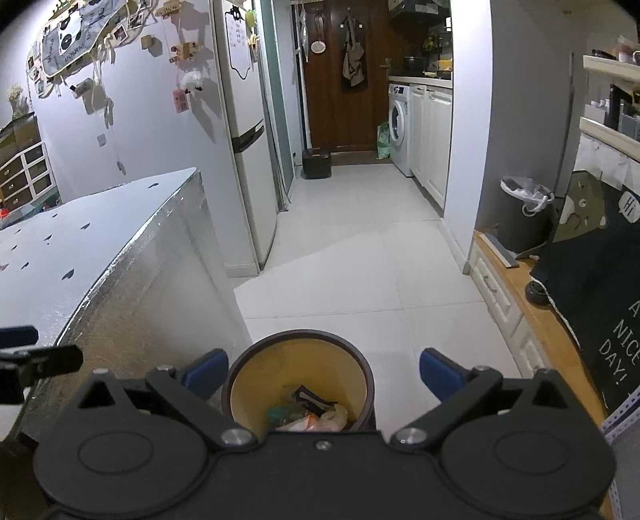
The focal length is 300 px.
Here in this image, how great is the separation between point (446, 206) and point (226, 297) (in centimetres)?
140.2

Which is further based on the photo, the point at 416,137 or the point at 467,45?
the point at 416,137

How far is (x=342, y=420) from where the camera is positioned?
1.895ft

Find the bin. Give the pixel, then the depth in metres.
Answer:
[300, 340], 0.551 metres

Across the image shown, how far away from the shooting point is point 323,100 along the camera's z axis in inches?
107.07

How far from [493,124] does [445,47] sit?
1810mm

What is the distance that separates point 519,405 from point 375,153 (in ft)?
10.875

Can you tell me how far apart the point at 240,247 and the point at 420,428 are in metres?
1.462

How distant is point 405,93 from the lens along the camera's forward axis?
6.773 feet

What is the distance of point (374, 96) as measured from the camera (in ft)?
8.854

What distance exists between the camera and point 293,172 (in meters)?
2.639

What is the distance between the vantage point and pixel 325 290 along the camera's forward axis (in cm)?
141.7

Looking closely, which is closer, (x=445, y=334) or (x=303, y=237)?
(x=445, y=334)

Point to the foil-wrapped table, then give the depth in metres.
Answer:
[132, 288], 0.380 metres

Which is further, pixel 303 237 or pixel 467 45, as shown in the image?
pixel 303 237

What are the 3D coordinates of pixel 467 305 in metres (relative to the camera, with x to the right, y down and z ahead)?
(0.638, 0.127, 1.255)

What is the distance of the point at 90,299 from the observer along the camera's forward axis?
0.288m

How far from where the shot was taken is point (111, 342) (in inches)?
12.68

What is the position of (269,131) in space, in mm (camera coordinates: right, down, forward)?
(-363, -912, 1676)
